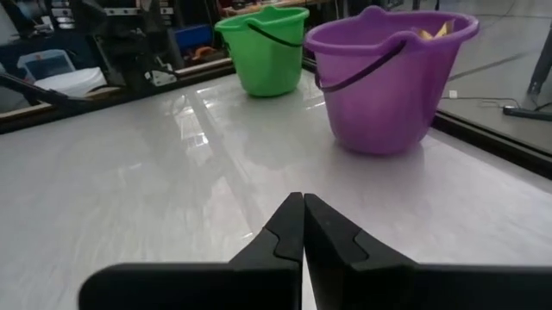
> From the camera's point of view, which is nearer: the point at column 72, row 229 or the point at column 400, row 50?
point at column 400, row 50
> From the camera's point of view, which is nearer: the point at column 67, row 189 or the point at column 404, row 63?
point at column 404, row 63
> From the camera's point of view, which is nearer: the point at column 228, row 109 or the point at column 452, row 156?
point at column 452, row 156
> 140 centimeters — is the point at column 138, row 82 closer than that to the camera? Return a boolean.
true
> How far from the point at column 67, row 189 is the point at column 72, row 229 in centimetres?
9.6
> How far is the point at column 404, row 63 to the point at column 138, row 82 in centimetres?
57.4
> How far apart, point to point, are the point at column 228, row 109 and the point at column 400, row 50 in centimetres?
34.6
